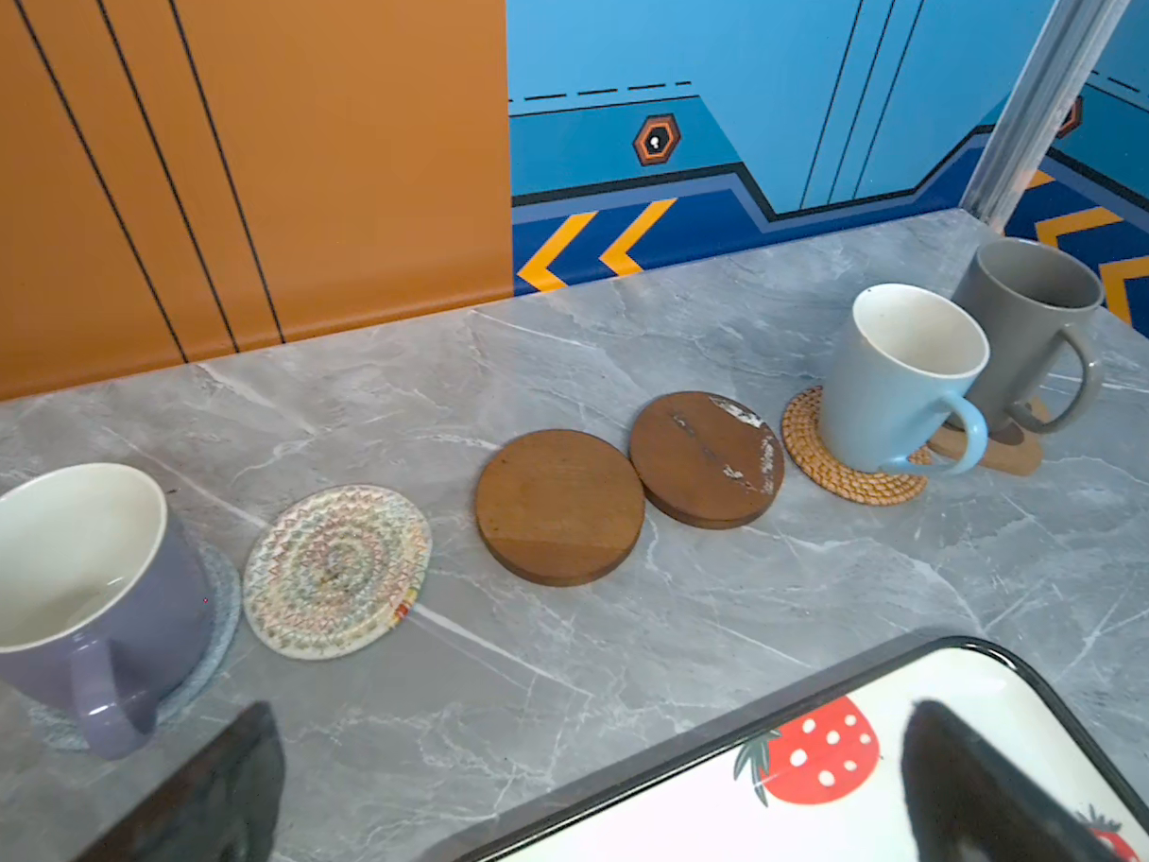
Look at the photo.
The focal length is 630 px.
distance from camera to the grey-blue coaster near (54, 726), in cm?
About 31.3 cm
The plain wooden disc near (557, 497) width, in cm?
About 10.7 cm
Camera-to-lavender mug near (66, 584) range, in cm?
About 32.3 cm
How much distance separates the camera from the plain wooden disc near (557, 497), in cm?
About 41.1 cm
